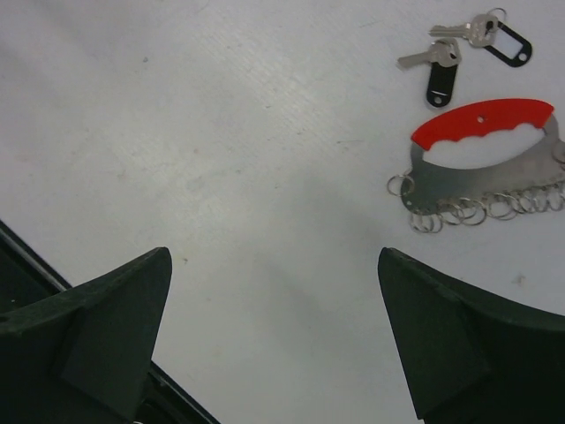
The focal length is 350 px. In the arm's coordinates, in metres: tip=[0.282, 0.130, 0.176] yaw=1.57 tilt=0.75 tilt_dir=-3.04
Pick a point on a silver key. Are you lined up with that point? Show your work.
Silver key: at (478, 31)
Spot straight below the gripper: (294, 208)
Offset right in the picture ~ 0.151 m
Offset up in the picture ~ 0.152 m
Picture right, in the arm's axes = (cos(yaw), sin(yaw)) = (cos(1.57), sin(1.57)) = (0.001, 1.000)
Picture up, in the arm's axes = (-sin(yaw), cos(yaw)) = (-1.000, 0.001)
Move = offset right * picture right + offset up * picture up = 0.151 * (0.001, 1.000) + 0.152 * (-1.000, 0.001) = (-0.152, 0.151) m
New position = tip + move = (0.282, 0.130) + (-0.152, 0.151) = (0.130, 0.281) m
Length of the move = sqrt((-0.152)**2 + 0.151**2) = 0.214 m
Lined up (within 0.02 m)? 0.214 >= 0.02, so no
